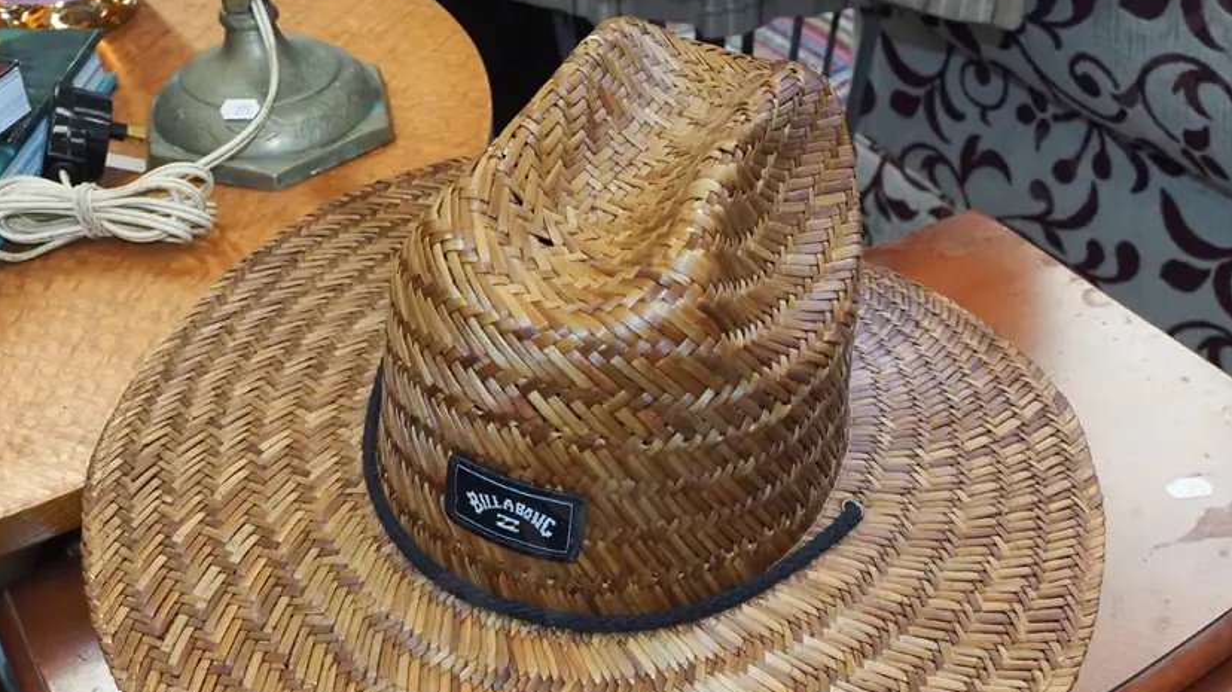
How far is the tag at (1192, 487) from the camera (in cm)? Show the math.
Endpoints: (1165, 491), (1211, 484)
Real size: about 2.2 cm
Size in the image = sqrt((1211 - 1165)^2 + (491 - 484)^2) = 47 px
Focal length: about 1410 px
Distance from the camera = focal length * real size / size in the image = 1410 * 2.2 / 47 = 66.0 cm
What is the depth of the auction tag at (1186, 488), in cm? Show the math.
Endpoints: (1165, 491), (1211, 484)
Real size: about 2.2 cm
Size in the image = sqrt((1211 - 1165)^2 + (491 - 484)^2) = 47 px
Distance from the camera = focal length * real size / size in the image = 1410 * 2.2 / 47 = 66.0 cm
